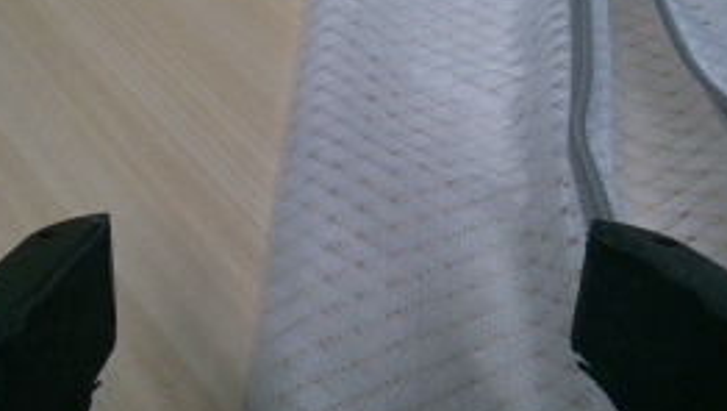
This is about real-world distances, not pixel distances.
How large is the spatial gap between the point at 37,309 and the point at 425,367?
8.1 cm

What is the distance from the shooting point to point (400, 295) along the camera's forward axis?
133 millimetres

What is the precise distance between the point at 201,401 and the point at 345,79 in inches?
3.47

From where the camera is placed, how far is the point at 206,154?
14.7cm

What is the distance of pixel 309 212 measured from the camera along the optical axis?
0.140m

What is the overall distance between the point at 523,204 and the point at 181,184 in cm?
8.1

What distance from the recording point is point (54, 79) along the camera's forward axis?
0.506 feet

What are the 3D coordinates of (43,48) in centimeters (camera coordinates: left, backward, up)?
(9.0, -15.9, 4.4)

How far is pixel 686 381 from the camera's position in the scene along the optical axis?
0.253ft

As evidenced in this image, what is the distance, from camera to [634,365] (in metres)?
0.085

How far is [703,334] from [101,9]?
0.165 metres

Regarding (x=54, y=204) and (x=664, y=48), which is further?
(x=664, y=48)

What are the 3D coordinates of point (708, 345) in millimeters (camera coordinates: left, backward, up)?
(-39, -74, -16)

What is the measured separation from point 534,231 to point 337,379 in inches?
2.23

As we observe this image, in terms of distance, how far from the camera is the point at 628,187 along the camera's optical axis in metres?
0.152

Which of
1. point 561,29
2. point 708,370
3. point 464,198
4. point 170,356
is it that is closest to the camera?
point 708,370

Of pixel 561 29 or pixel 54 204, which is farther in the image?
pixel 561 29

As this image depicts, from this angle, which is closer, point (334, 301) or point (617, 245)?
point (617, 245)

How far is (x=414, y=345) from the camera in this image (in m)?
0.128

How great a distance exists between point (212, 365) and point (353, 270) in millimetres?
36

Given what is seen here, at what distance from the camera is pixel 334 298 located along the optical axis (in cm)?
13.0

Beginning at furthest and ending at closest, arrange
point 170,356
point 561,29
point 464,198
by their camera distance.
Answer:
point 561,29, point 464,198, point 170,356

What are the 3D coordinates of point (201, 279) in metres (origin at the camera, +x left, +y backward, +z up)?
(0.036, -0.131, -0.016)
